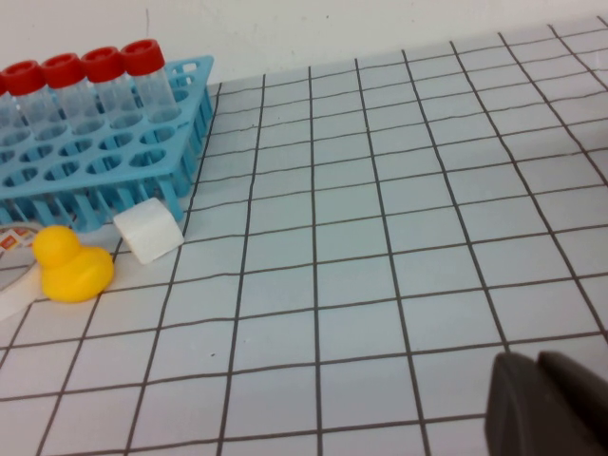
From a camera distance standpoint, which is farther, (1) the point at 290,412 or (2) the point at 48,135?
(2) the point at 48,135

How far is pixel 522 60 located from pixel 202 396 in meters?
0.358

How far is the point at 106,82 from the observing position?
14.29 inches

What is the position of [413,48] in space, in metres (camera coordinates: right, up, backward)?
(0.101, 0.161, -0.498)

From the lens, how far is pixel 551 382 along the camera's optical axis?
0.319ft

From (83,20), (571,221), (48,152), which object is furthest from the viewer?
(83,20)

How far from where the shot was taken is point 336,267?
31.0 cm

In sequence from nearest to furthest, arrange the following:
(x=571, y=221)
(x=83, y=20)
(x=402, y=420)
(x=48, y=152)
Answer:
(x=402, y=420) → (x=571, y=221) → (x=48, y=152) → (x=83, y=20)

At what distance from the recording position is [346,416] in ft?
0.790

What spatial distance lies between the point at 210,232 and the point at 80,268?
3.05 inches

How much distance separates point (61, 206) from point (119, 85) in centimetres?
8.5

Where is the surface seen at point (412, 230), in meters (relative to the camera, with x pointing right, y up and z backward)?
(0.065, 0.003, -0.323)

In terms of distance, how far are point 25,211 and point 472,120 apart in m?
0.300

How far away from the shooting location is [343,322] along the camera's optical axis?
0.919 feet

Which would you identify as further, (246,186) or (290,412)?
(246,186)

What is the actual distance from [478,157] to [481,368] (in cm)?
16.3

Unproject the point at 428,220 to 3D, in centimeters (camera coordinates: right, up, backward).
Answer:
(7.5, 0.8, -32.7)

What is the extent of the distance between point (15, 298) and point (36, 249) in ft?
0.107

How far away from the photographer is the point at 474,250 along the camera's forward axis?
303 millimetres

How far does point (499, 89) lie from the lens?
424mm

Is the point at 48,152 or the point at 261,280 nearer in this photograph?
the point at 261,280

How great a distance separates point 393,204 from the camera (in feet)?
1.126

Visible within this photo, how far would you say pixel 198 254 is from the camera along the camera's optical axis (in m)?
0.337
